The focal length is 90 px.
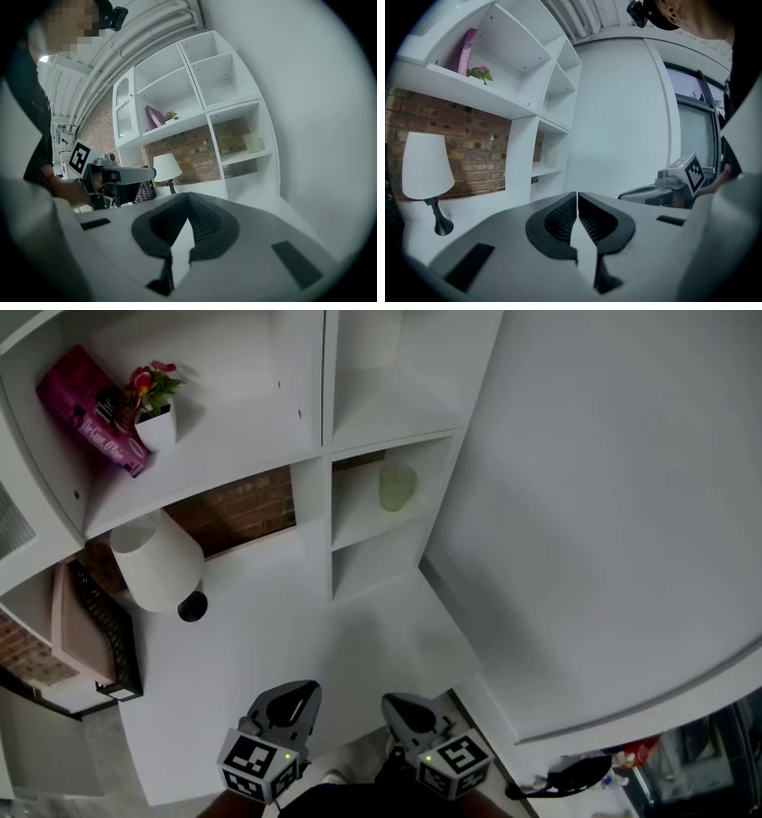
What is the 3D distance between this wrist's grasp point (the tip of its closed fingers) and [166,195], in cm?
76.2

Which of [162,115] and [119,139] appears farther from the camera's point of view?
[162,115]

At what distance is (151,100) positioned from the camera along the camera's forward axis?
648 millimetres

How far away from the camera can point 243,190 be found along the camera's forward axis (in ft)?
1.617

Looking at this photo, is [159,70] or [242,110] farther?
[159,70]

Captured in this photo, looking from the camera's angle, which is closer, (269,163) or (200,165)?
(269,163)

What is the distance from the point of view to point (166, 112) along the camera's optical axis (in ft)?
2.353

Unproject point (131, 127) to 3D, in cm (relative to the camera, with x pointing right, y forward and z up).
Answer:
(-38.7, 53.4, 15.3)

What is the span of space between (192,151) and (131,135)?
476mm

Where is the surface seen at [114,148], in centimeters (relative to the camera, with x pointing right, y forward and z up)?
(-106.0, 105.7, 2.8)

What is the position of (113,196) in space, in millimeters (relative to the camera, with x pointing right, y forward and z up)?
(-157, 141, -96)

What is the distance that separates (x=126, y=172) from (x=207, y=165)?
658 millimetres

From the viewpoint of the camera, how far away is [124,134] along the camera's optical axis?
0.564 metres

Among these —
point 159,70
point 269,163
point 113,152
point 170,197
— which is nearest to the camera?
point 170,197

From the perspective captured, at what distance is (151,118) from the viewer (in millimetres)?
640

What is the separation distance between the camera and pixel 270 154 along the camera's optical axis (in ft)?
1.150

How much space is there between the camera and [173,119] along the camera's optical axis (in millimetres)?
590

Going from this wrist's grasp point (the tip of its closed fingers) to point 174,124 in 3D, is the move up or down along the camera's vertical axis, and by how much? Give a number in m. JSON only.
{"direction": "up", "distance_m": 0.192}

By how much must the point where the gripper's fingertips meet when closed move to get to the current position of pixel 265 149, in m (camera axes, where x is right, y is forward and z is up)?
(0.394, 0.258, 0.057)

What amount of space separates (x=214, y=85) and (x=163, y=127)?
1.710ft

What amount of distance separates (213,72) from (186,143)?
1.895 feet

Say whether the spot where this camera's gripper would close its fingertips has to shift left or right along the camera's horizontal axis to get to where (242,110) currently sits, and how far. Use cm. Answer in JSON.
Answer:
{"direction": "right", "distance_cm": 29.5}

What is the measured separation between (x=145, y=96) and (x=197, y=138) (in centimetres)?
52.4

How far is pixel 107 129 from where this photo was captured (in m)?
1.109

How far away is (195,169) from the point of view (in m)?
0.759

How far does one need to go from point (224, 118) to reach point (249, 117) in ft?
0.557

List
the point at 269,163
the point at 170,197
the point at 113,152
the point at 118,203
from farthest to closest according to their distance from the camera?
the point at 113,152 > the point at 269,163 > the point at 118,203 > the point at 170,197
